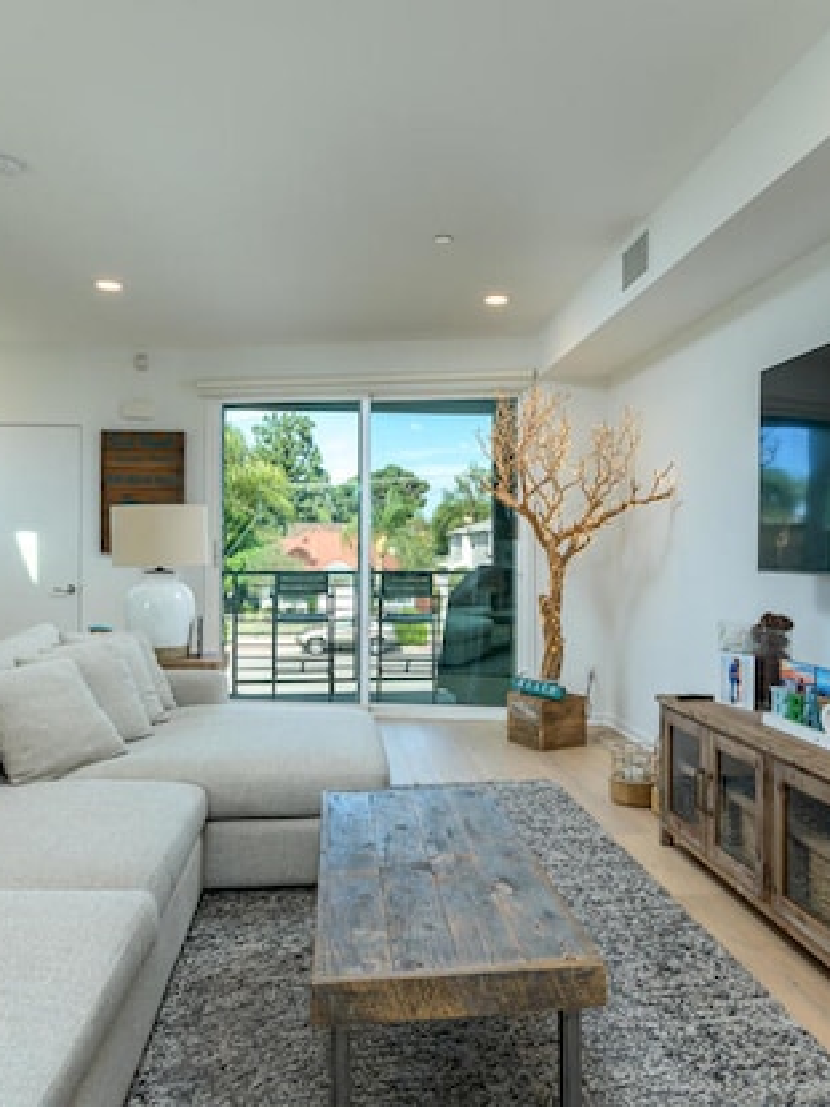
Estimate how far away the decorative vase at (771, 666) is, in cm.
273.2
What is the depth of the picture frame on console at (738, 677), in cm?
280.5
